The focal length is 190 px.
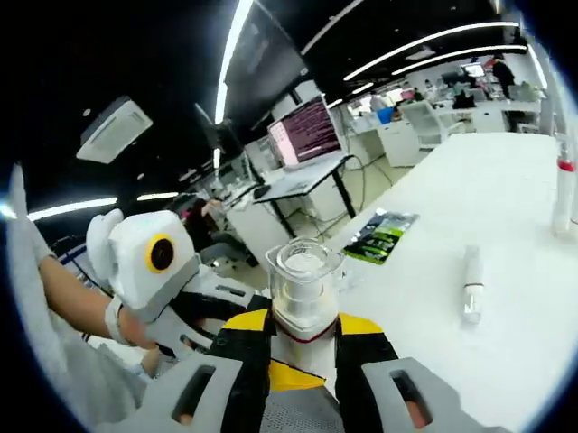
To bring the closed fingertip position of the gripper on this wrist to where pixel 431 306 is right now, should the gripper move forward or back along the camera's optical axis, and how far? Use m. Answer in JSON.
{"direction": "forward", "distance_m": 0.063}

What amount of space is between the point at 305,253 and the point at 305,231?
7.121 feet

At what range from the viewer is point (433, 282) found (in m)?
0.217

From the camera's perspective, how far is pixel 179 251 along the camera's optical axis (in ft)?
0.390

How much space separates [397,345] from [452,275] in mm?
128

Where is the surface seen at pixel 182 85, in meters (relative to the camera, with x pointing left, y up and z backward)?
(1.688, 2.013, -1.753)

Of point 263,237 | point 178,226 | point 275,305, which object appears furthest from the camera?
point 263,237

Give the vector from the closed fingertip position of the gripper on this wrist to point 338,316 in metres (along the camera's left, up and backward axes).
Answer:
(-0.010, 0.004, 0.028)

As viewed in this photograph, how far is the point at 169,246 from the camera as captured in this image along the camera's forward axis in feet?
0.356

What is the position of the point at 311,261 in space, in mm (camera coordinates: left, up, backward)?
(-5, -16, -89)

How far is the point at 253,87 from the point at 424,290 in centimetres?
83.4

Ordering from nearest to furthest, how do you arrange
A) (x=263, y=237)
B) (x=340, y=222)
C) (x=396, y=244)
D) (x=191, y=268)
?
(x=191, y=268)
(x=396, y=244)
(x=263, y=237)
(x=340, y=222)

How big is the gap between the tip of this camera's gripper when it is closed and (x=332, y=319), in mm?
33

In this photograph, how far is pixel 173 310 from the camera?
0.110 metres

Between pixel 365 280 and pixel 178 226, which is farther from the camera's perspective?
pixel 365 280

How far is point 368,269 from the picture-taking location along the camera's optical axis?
318 mm

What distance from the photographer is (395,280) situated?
10.35 inches

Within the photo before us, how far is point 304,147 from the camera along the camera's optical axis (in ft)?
2.343

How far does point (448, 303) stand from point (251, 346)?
24.1 cm

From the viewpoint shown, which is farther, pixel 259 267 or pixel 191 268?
pixel 259 267

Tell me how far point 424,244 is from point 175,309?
361mm

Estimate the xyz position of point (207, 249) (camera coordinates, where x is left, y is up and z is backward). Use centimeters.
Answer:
(106.3, -26.0, -196.4)

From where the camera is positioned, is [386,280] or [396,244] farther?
[396,244]

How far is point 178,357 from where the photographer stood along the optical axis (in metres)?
0.083

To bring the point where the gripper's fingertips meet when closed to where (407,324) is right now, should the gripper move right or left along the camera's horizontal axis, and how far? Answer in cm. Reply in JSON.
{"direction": "right", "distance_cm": 12.3}

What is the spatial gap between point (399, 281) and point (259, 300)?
0.713 ft

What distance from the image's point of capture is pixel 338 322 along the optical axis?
0.097m
